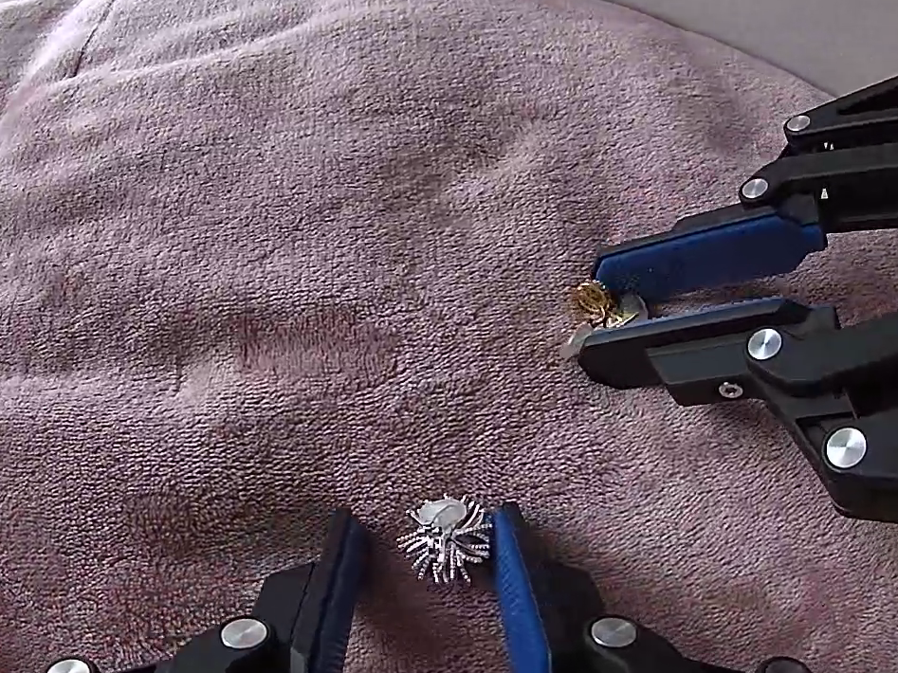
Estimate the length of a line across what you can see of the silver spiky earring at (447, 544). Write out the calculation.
Actual size ~ 1.8 cm
Edges: (447, 497), (447, 584)
Size in pixels = 584 - 497 = 87 px
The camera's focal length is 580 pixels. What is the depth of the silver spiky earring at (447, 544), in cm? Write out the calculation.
Distance from the camera = focal length * actual size / size in pixels = 580 * 1.8 / 87 = 12.0 cm
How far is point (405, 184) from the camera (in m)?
0.157
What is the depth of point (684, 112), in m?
0.164
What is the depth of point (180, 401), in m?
0.129
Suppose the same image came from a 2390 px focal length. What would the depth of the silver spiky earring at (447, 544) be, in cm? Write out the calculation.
Distance from the camera = focal length * actual size / size in pixels = 2390 * 1.8 / 87 = 49.4 cm
